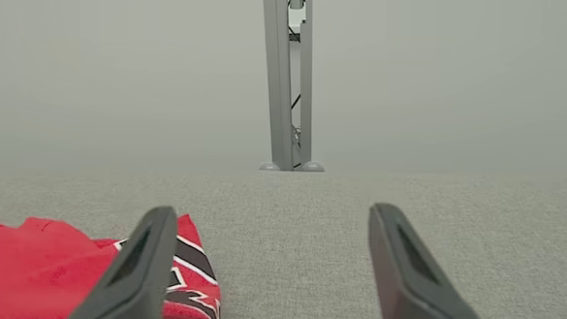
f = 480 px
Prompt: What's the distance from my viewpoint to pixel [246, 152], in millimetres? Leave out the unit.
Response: 795

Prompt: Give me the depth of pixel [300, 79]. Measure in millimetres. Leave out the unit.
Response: 745

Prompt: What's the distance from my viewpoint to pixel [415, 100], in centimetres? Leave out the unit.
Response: 74.1

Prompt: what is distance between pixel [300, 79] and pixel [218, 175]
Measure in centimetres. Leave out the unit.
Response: 30.7

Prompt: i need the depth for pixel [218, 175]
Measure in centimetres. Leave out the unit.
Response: 48.7

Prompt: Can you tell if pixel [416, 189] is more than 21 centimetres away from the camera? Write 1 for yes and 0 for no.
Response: 1

